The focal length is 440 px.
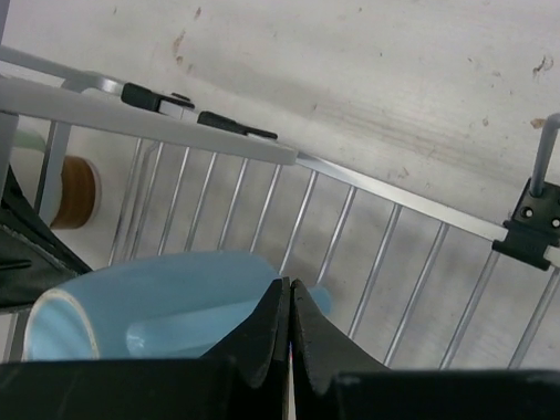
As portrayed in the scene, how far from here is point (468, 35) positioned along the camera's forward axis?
0.23 metres

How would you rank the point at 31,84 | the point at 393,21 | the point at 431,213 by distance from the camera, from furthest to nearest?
the point at 393,21, the point at 431,213, the point at 31,84

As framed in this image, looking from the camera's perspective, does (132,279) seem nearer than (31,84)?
No

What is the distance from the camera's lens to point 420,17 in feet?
0.80

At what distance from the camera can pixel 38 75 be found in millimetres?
465

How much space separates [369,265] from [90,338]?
0.513 ft

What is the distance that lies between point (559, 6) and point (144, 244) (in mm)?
328

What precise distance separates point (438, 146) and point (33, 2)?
18.74 inches

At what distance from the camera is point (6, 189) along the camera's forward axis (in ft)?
0.79

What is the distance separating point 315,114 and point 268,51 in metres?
0.06

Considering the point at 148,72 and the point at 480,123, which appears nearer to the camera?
the point at 480,123

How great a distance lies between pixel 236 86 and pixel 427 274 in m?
0.19

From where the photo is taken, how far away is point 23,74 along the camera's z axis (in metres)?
0.49

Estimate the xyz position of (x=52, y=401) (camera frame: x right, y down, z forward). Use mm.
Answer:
(-17, 14, 32)

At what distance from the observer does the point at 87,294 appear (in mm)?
172

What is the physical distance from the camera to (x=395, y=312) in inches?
9.68

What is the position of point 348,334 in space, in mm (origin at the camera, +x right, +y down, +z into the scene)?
(14, 26, 90)

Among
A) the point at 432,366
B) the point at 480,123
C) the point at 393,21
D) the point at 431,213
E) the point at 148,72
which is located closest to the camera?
the point at 432,366

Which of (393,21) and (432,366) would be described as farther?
(393,21)

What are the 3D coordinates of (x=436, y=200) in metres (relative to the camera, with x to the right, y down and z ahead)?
(0.085, -0.005, 0.235)

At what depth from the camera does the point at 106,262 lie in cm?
40.3

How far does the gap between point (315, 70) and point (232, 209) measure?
111 mm

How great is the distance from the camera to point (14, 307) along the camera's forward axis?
232 millimetres
